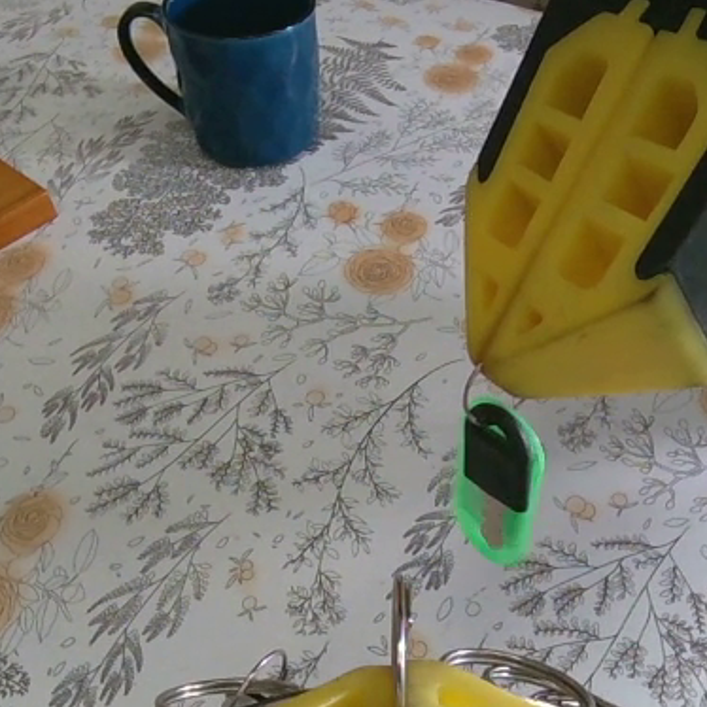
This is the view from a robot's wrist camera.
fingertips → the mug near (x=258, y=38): 40 cm
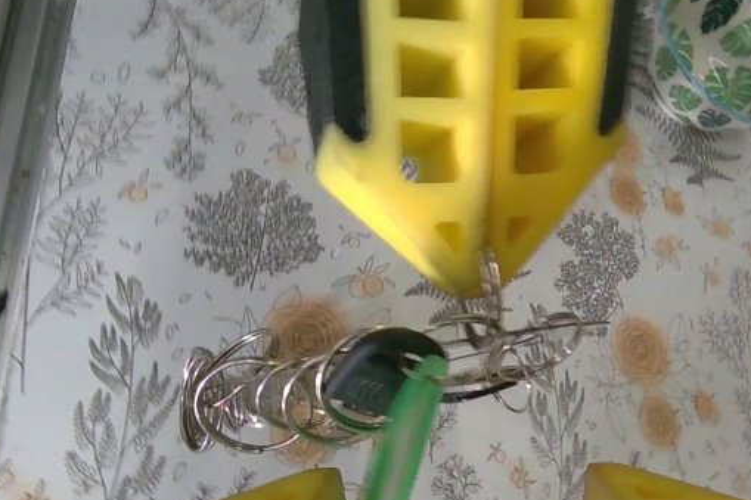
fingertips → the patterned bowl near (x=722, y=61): 45 cm
